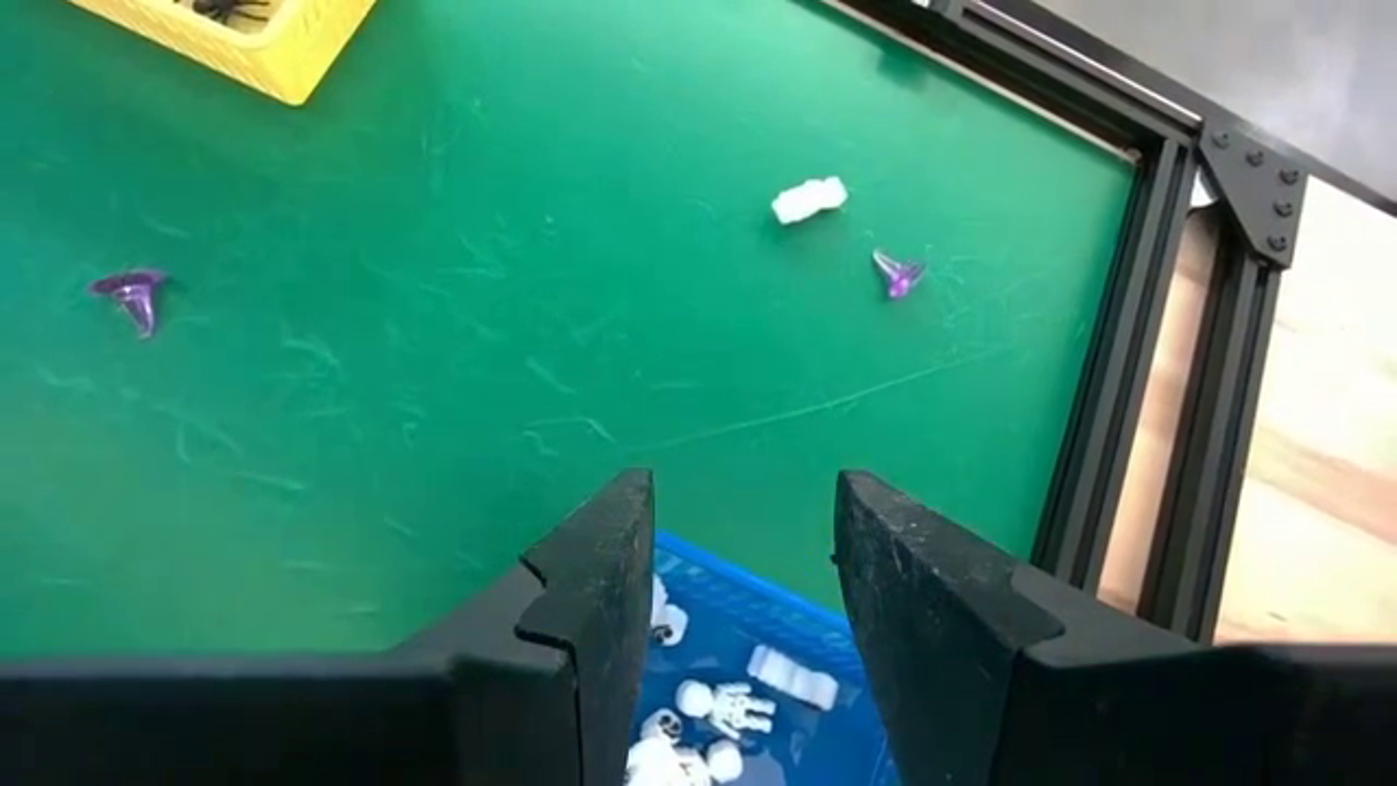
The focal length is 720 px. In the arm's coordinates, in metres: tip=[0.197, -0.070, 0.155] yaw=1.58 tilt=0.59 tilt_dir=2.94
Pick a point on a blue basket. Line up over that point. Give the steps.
Blue basket: at (769, 640)
Going straight down, the gripper lands at: (666, 532)
Gap right in the picture ~ 0.037 m
Gap up in the picture ~ -0.038 m
Picture right, in the arm's axes = (cos(yaw), sin(yaw)) = (cos(1.58), sin(1.58)) = (-0.009, 1.000)
Picture up, in the arm's axes = (-sin(yaw), cos(yaw)) = (-1.000, -0.009)
Move = gap right * picture right + gap up * picture up = 0.037 * (-0.009, 1.000) + (-0.038) * (-1.000, -0.009) = (0.038, 0.037) m
Target = tip + move = (0.197, -0.070) + (0.038, 0.037) = (0.235, -0.033) m
Distance to move = sqrt(0.038**2 + 0.037**2) = 0.053 m
Lined up already (within 0.02 m)? 0.053 >= 0.02, so no
